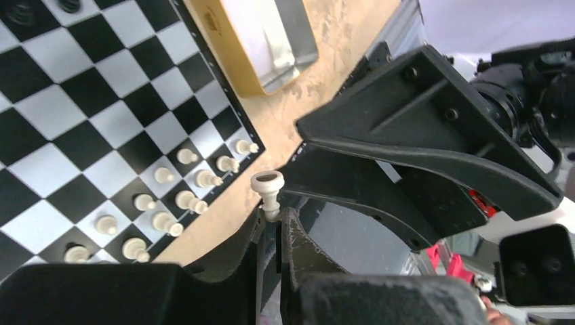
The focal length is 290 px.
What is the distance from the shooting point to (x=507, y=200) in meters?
0.138

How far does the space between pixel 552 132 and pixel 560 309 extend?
96 millimetres

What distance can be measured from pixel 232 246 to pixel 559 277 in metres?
0.173

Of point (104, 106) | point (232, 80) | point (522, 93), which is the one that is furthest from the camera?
point (232, 80)

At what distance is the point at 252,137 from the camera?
36.3cm

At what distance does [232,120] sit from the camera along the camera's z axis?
34.0 centimetres

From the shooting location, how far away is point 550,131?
6.59 inches

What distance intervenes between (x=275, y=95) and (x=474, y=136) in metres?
0.303

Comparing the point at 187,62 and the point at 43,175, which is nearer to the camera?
the point at 43,175

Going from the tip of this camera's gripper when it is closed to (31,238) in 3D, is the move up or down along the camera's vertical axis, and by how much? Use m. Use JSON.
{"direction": "down", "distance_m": 0.032}

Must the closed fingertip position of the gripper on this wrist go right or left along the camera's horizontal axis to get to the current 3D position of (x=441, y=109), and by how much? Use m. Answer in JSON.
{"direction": "right", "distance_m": 0.079}

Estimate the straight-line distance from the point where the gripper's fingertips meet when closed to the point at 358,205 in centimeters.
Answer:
6.6

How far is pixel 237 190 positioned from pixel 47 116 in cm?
20.6

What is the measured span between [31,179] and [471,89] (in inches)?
11.72

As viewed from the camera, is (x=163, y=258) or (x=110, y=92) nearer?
(x=110, y=92)

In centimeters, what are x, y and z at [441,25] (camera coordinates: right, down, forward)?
(35.4, -33.2, 68.5)

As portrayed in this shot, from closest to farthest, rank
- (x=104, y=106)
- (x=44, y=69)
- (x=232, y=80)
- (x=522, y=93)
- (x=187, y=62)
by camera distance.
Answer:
(x=522, y=93), (x=44, y=69), (x=104, y=106), (x=187, y=62), (x=232, y=80)

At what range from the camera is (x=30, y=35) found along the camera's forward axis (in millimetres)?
210

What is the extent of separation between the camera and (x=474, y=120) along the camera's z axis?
131 millimetres

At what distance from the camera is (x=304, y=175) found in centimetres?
18.6

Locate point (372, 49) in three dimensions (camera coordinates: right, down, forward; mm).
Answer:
(156, -225, 561)

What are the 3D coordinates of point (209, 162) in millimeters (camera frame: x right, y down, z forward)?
(-92, -3, 325)

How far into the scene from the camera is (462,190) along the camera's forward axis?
0.563ft

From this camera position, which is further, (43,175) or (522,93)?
(43,175)

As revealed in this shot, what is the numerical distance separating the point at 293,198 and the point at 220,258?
1.185 feet

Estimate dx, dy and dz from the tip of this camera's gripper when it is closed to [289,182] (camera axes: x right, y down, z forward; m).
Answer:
(0.006, -0.014, 0.033)

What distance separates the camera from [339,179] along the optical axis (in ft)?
0.631
